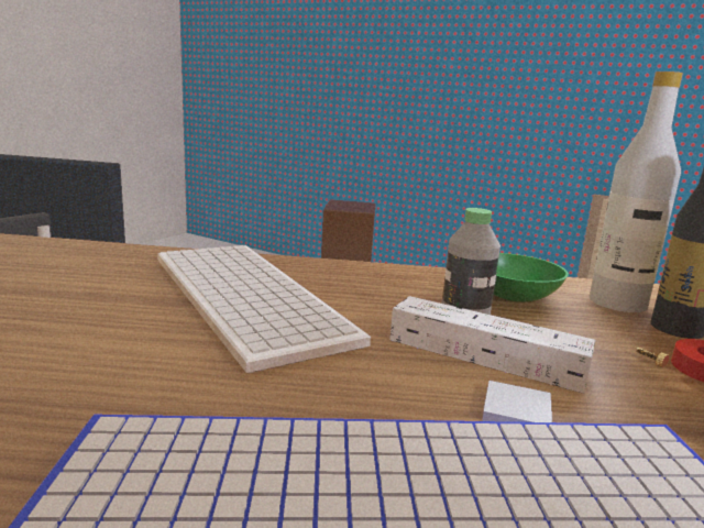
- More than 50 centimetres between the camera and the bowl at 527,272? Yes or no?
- yes
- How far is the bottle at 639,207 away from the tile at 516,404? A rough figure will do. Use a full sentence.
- Going straight from the bottle at 639,207 to the tile at 516,404 covers 36 centimetres.
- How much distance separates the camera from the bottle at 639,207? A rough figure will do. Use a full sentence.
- The bottle at 639,207 has a depth from the camera of 64 centimetres.
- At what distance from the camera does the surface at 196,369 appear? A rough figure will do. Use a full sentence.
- The depth of the surface at 196,369 is 48 centimetres.
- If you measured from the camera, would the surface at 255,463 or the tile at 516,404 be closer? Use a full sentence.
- Of the surface at 255,463 and the tile at 516,404, the shallower in depth is the surface at 255,463.
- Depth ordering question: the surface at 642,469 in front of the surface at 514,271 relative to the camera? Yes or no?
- yes
